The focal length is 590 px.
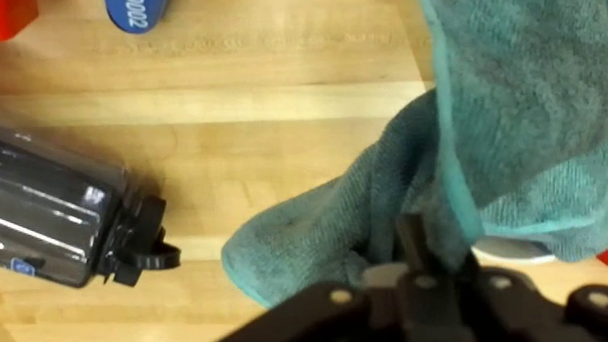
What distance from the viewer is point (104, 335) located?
0.564 meters

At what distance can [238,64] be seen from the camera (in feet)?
1.320

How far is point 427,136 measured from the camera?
0.167 metres

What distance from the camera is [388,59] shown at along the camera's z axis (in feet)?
1.287

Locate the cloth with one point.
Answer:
(532, 64)

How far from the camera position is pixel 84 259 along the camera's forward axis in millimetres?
400

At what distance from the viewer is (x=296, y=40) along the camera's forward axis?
1.280ft

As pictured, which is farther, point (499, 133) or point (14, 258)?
point (14, 258)

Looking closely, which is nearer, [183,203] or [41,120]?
[41,120]

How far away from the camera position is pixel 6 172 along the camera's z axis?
396 mm

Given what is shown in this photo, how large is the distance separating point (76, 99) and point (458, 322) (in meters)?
0.379

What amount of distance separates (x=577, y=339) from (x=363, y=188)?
82 mm

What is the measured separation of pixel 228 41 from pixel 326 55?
6.6cm

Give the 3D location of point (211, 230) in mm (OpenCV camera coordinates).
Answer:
(-76, 49, 487)

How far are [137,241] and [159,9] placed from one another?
6.06 inches

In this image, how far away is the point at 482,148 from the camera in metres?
0.145

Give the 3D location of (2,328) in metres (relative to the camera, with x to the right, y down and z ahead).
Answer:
(-0.285, 0.150, 0.564)

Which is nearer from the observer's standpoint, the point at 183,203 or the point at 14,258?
the point at 14,258
